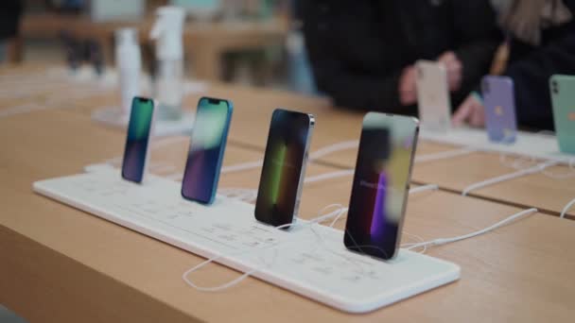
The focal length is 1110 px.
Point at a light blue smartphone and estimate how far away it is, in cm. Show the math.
Location: (206, 150)
Opposite edges: (196, 201), (217, 98)
Size in the image = √((217 − 196)² + (201 − 98)²) = 105 px
True size ≈ 14.3 cm
Depth = focal length × true size ÷ size in the image = 1110 × 14.3 ÷ 105 = 151.2 cm
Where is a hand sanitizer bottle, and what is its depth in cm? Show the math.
Location: (169, 61)
Opposite edges: (168, 6), (169, 119)
Size in the image = √((169 − 168)² + (119 − 6)²) = 113 px
True size ≈ 22.1 cm
Depth = focal length × true size ÷ size in the image = 1110 × 22.1 ÷ 113 = 217.1 cm
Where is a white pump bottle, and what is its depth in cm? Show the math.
Location: (128, 66)
Opposite edges: (127, 119), (128, 28)
Size in the image = √((128 − 127)² + (119 − 28)²) = 91 px
True size ≈ 18.4 cm
Depth = focal length × true size ÷ size in the image = 1110 × 18.4 ÷ 91 = 224.4 cm
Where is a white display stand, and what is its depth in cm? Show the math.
Location: (252, 241)
Opposite edges: (33, 184), (457, 279)
Size in the image = √((457 − 33)² + (279 − 184)²) = 435 px
True size ≈ 52.0 cm
Depth = focal length × true size ÷ size in the image = 1110 × 52.0 ÷ 435 = 132.7 cm
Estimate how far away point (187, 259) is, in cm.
131.9
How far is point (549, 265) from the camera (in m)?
1.30
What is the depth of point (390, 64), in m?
2.55
